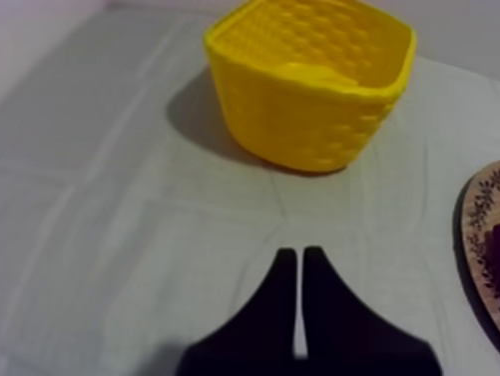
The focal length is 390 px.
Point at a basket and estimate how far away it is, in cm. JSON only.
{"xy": [309, 109], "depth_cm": 31.1}
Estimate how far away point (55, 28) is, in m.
0.497
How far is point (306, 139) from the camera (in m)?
0.343
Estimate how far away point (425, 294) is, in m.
0.314
